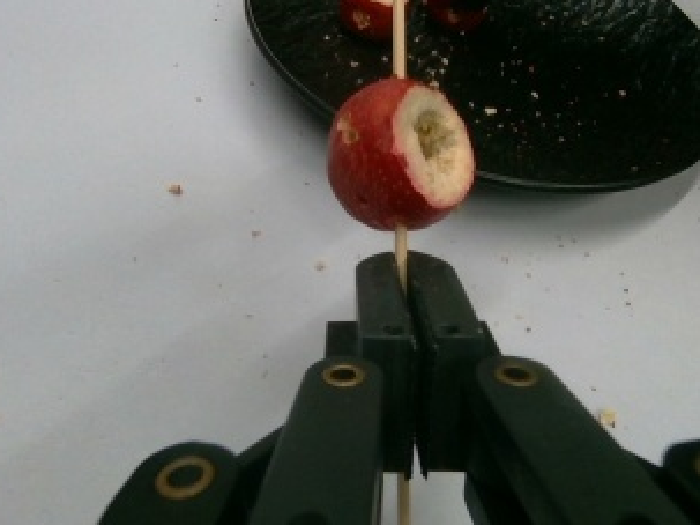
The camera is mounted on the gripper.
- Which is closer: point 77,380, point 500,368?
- Point 500,368
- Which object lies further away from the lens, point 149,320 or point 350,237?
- Point 350,237
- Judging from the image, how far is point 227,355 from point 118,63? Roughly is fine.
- Approx. 138 mm
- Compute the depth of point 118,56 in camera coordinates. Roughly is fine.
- Approx. 205 mm
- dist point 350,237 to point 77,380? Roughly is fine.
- Approx. 89 mm
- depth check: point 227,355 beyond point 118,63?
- No
